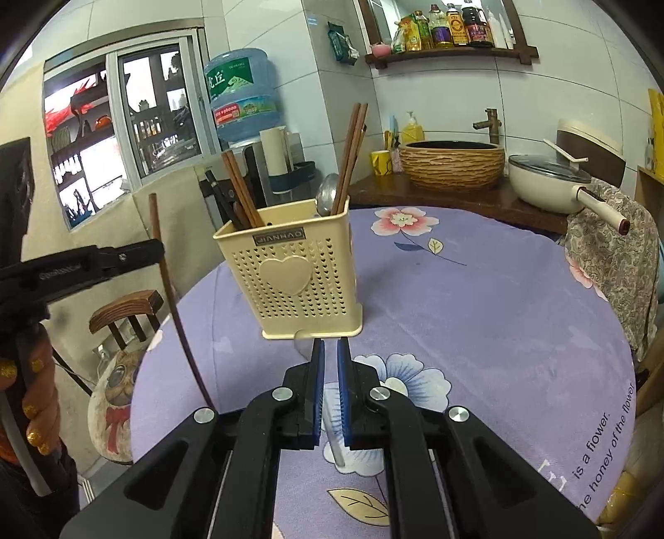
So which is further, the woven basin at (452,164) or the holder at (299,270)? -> The woven basin, it's more distant.
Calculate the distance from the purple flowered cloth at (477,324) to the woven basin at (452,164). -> Roughly 21.4 inches in a straight line.
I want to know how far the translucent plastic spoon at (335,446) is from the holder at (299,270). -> Around 6.9 inches, point to point.
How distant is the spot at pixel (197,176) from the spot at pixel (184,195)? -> About 4.0 inches apart.
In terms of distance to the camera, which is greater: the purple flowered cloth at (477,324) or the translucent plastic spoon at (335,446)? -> My answer is the purple flowered cloth.
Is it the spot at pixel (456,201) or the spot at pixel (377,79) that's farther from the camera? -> That's the spot at pixel (377,79).
